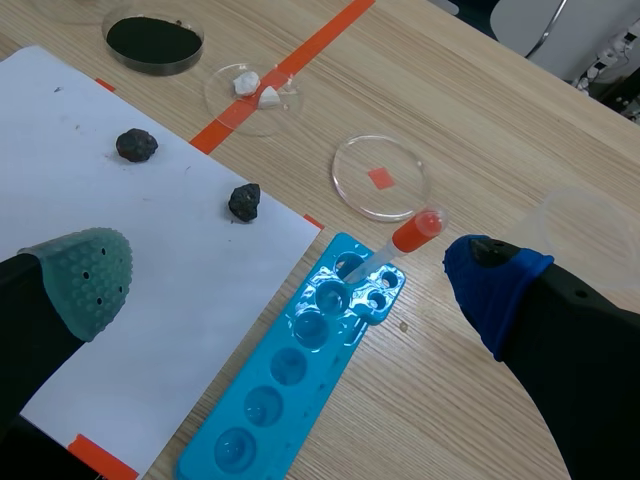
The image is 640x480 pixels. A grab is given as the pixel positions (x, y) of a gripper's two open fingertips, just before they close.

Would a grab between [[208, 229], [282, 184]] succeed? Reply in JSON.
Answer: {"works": true}

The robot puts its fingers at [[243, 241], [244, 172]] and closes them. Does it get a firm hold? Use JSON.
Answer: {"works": true}

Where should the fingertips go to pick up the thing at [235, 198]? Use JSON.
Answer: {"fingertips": [[214, 202], [272, 208]]}

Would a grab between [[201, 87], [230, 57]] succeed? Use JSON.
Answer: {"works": false, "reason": "misses"}

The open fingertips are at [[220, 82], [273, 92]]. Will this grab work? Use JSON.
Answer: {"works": false, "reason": "blocked"}

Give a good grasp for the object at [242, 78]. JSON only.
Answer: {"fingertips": [[218, 106], [273, 72]]}

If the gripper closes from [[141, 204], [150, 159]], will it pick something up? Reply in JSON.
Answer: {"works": false, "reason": "finger_hits_object"}

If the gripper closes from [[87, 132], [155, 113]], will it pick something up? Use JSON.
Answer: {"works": false, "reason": "misses"}

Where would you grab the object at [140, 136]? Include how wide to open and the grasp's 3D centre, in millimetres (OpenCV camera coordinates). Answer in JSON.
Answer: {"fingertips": [[123, 181], [150, 120]], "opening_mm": 62, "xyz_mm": [-149, -69, 306]}

